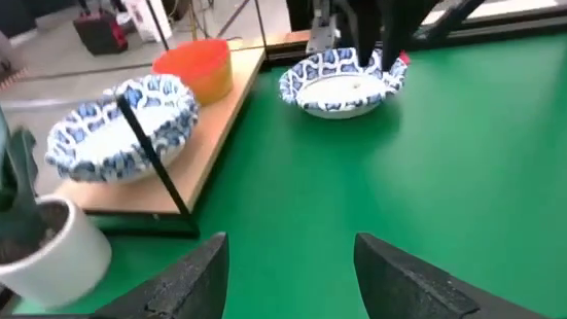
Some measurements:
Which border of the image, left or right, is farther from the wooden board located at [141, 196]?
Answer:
right
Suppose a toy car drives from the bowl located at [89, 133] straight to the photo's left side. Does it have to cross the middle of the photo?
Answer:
no
